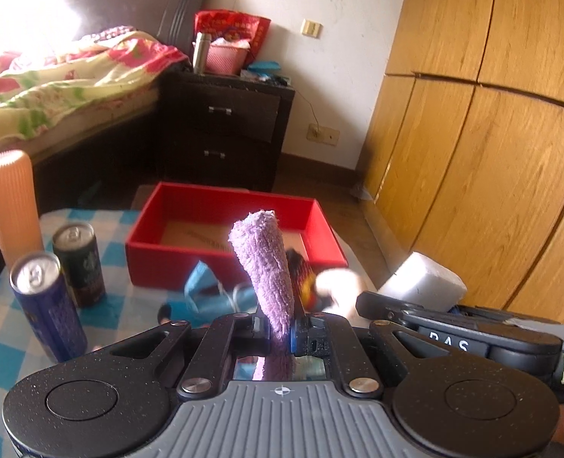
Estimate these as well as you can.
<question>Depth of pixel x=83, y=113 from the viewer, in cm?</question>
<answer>Roughly 55.2 centimetres.</answer>
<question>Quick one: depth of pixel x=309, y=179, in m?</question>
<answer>1.548 metres.</answer>
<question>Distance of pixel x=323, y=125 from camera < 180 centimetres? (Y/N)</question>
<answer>Y</answer>
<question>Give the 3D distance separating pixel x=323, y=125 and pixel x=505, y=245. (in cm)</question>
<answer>I'd say 118.4 centimetres.</answer>
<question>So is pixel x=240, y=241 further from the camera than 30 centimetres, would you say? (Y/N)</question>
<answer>N</answer>
